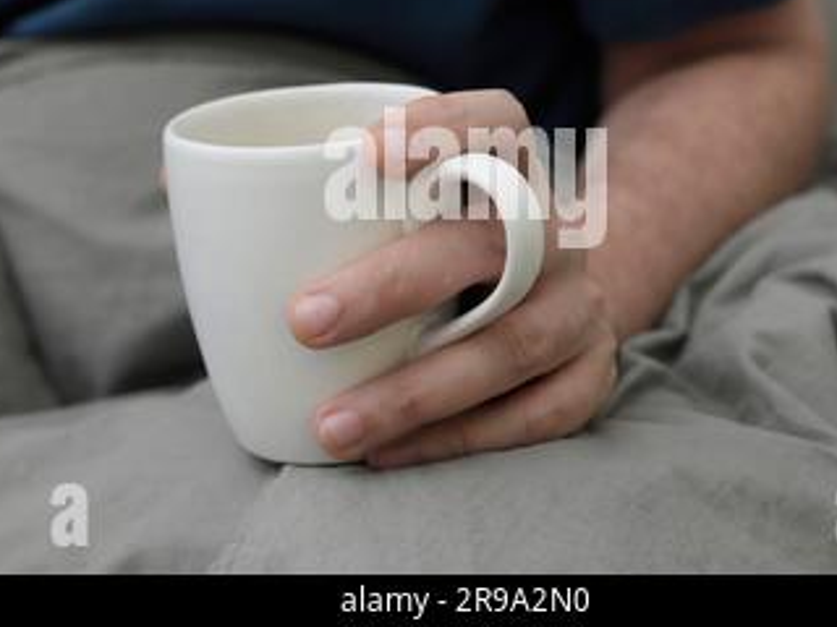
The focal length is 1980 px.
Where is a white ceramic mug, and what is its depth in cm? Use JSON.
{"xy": [299, 244], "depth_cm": 56.0}
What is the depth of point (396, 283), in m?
0.562
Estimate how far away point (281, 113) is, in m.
0.612
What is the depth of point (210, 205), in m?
0.563
